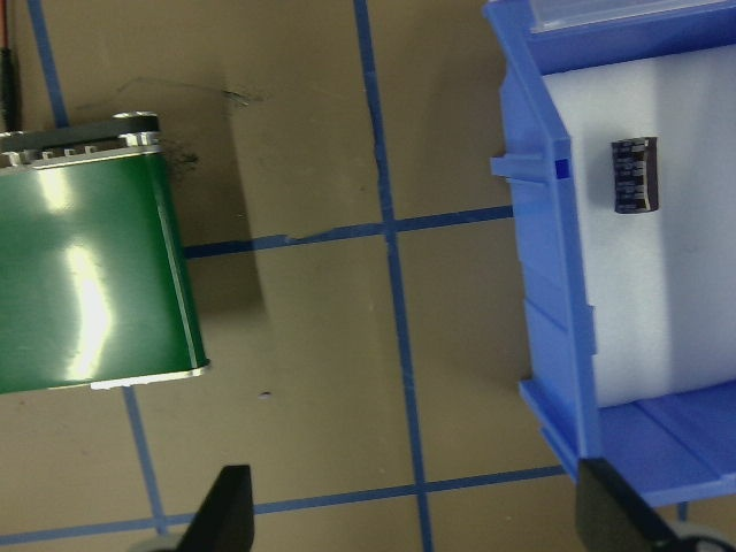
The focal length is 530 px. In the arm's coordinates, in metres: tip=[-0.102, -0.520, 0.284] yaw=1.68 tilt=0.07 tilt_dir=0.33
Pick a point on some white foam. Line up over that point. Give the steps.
White foam: at (660, 269)
Spot straight below the gripper: (380, 291)
Offset right in the image ≈ 0.227 m
Offset up in the image ≈ 0.016 m
Image right, in the arm's axes = (cos(yaw), sin(yaw)) = (cos(1.68), sin(1.68)) = (-0.109, 0.994)
Image up, in the arm's axes = (-sin(yaw), cos(yaw)) = (-0.994, -0.109)
Move = offset right * image right + offset up * image up = 0.227 * (-0.109, 0.994) + 0.016 * (-0.994, -0.109) = (-0.041, 0.224) m
New position = tip + move = (-0.102, -0.520) + (-0.041, 0.224) = (-0.143, -0.296) m
Distance to move = sqrt((-0.041)^2 + 0.224^2) = 0.228 m
Lined up before moving (within 0.02 m)? 0.228 >= 0.02, so no
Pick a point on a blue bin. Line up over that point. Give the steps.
Blue bin: at (671, 443)
Spot straight below the gripper: (380, 291)
Offset right in the image ≈ 0.212 m
Offset up in the image ≈ -0.106 m
Image right, in the arm's axes = (cos(yaw), sin(yaw)) = (cos(1.68), sin(1.68)) = (-0.109, 0.994)
Image up, in the arm's axes = (-sin(yaw), cos(yaw)) = (-0.994, -0.109)
Move = offset right * image right + offset up * image up = 0.212 * (-0.109, 0.994) + (-0.106) * (-0.994, -0.109) = (0.082, 0.222) m
New position = tip + move = (-0.102, -0.520) + (0.082, 0.222) = (-0.020, -0.298) m
Distance to move = sqrt(0.082^2 + 0.222^2) = 0.237 m
Lined up before moving (within 0.02 m)? 0.237 >= 0.02, so no
